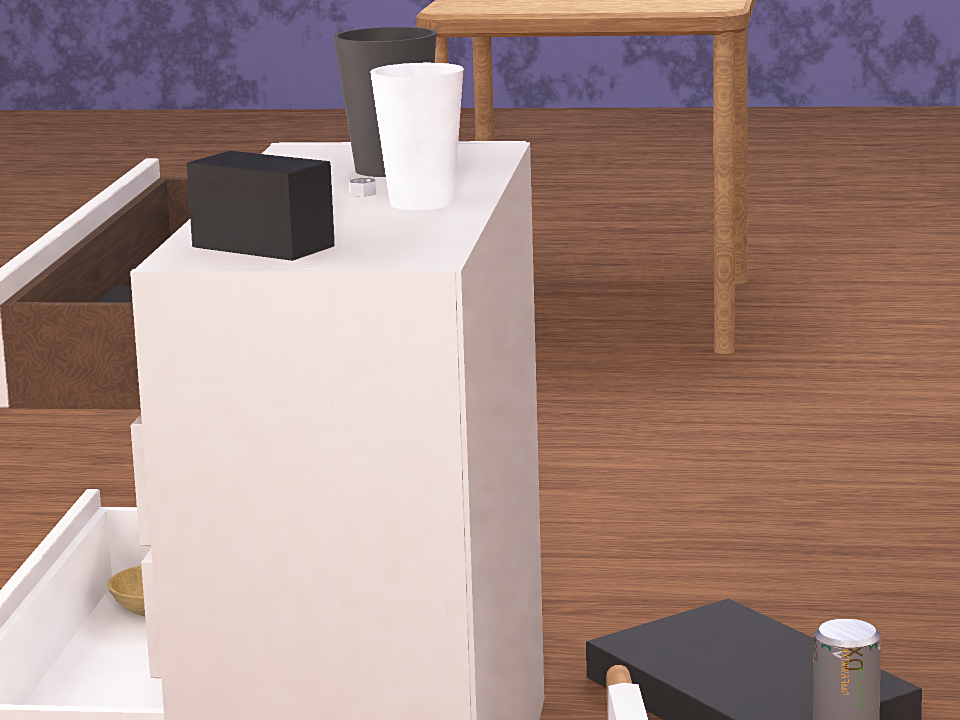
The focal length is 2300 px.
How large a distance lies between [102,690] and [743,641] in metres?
0.589

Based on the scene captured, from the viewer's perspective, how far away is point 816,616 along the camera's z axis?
2.213m

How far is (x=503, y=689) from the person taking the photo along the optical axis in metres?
1.739

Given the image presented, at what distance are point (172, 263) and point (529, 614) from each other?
536 millimetres

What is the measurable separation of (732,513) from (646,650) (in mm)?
467

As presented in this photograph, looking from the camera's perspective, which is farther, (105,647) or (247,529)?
(105,647)

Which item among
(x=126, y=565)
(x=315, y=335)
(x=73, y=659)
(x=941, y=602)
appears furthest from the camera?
(x=941, y=602)

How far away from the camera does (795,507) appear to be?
2.508 m

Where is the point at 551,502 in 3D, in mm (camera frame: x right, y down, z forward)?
(79, 158, 2549)

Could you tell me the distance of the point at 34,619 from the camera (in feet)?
6.024

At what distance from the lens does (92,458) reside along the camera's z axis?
2.749 m

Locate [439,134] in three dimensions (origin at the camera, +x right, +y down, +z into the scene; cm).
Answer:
(-2.9, -16.3, 165.6)

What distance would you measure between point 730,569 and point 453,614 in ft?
2.719

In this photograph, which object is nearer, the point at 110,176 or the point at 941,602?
the point at 941,602

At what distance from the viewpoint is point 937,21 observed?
4.793 m

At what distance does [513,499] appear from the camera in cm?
180.1

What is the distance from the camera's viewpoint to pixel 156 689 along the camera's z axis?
6.004 feet

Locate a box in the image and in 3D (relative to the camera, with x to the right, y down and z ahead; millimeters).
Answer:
[261, 204], at (-146, -104, 1535)
